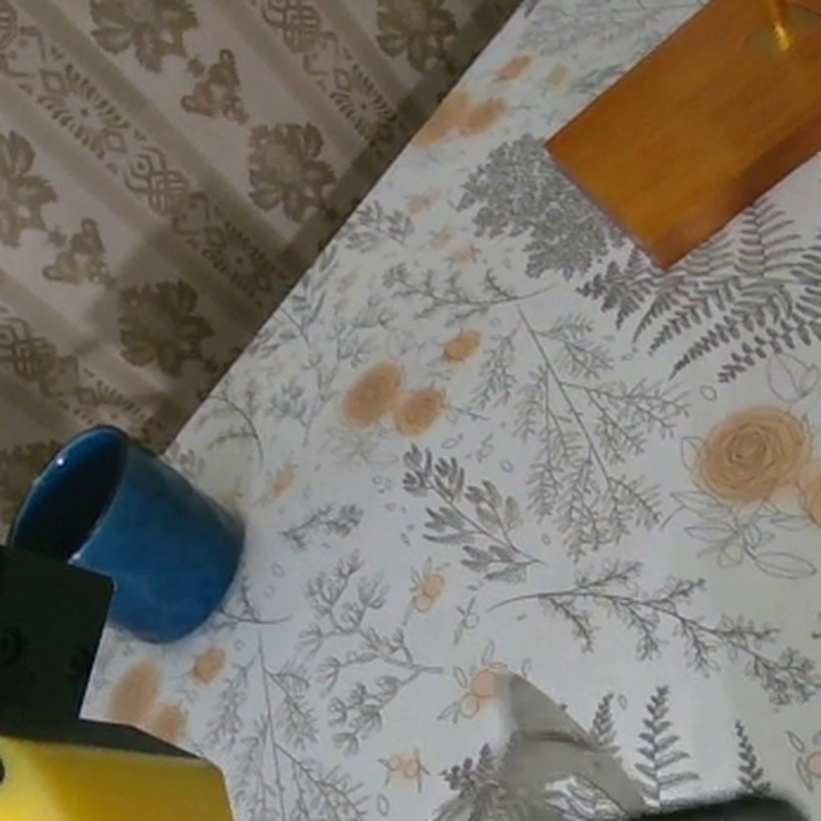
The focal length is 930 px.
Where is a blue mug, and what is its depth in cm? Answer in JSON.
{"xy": [110, 508], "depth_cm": 42.4}
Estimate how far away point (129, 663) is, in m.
0.507
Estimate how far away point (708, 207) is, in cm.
39.1
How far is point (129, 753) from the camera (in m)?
0.112
